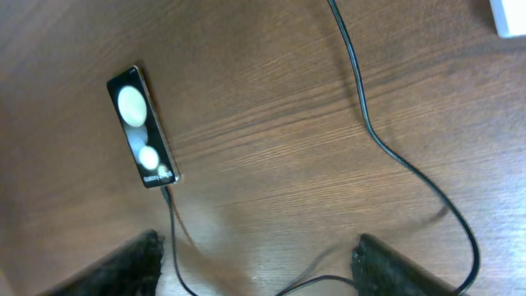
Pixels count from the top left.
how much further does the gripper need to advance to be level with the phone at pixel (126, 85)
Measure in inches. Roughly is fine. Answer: 12
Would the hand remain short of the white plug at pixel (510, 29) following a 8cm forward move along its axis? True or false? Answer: true
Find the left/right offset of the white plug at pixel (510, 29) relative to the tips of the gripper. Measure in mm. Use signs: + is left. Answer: -167
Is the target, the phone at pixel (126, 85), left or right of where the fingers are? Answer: left
